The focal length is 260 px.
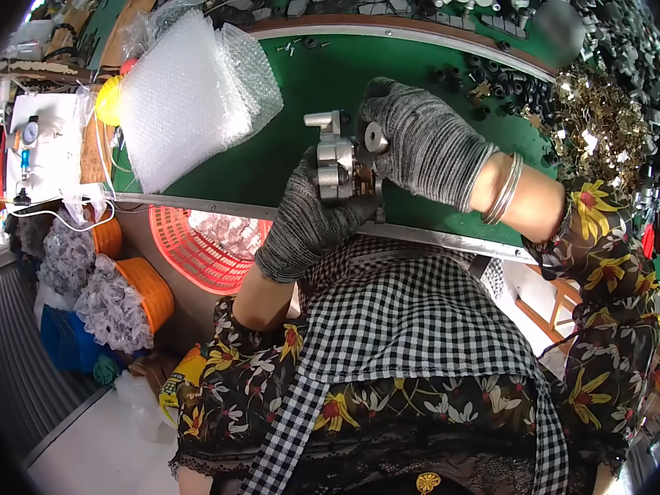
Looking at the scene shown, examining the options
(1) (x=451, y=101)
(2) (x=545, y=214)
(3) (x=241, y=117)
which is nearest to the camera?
(2) (x=545, y=214)

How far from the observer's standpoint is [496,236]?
0.28m

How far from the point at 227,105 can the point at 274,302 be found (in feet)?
0.79

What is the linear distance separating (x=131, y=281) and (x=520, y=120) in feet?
5.50

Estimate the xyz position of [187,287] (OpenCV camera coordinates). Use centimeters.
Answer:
(-90.7, 26.1, 143.0)

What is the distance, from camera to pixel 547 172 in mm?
244

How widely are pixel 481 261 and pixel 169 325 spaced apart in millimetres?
1680

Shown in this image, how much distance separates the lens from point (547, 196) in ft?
0.40

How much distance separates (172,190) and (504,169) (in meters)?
0.43

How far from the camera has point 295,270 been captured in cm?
22.5

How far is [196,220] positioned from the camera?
1.15 m

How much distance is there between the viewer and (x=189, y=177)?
33.5cm

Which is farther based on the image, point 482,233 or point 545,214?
point 482,233

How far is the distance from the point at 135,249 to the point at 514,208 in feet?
6.42

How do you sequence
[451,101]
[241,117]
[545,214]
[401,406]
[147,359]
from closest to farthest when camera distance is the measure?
[545,214] < [401,406] < [451,101] < [241,117] < [147,359]

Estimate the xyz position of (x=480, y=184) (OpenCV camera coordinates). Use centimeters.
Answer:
(9.7, -4.0, 14.0)

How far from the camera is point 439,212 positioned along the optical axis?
0.29 m

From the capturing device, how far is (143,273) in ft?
4.07

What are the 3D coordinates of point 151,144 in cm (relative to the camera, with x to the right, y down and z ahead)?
(-25.5, -14.2, 27.2)

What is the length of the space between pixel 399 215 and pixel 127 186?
0.50m

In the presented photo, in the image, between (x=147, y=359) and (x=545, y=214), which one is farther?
(x=147, y=359)

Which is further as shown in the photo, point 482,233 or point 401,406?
point 482,233

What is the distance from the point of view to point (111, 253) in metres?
1.26
